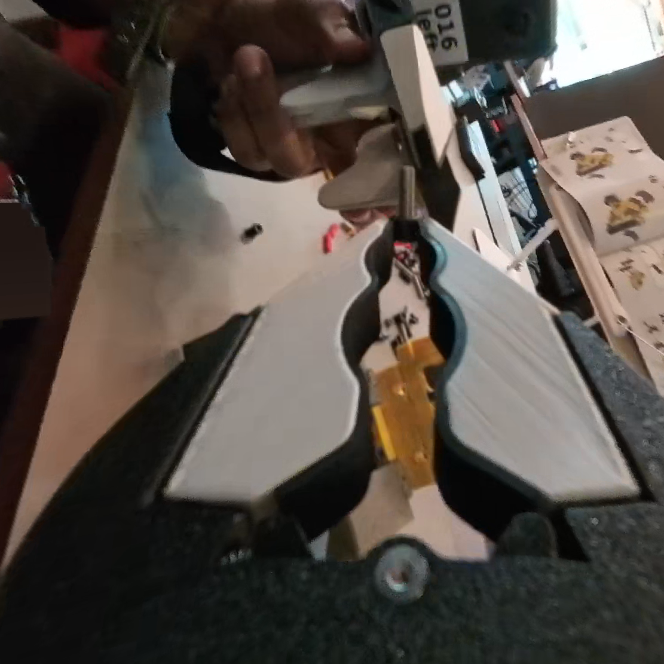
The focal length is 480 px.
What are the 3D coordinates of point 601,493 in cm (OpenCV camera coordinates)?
(3.7, 2.1, 6.3)

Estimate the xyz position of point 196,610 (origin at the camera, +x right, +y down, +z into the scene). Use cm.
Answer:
(-1.3, 2.8, 5.6)

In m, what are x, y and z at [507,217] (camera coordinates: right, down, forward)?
(0.369, -0.240, 0.934)

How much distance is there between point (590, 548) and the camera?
0.190 ft

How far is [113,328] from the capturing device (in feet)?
0.701

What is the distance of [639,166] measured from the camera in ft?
1.738

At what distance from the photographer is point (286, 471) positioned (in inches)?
2.82

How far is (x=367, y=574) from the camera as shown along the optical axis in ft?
0.184

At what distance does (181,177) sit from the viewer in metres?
0.272

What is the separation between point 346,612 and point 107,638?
2.3 centimetres

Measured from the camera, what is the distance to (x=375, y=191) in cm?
19.6

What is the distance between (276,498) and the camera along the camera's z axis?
0.227 feet

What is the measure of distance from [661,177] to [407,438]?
1.702ft

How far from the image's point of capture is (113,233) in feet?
0.749
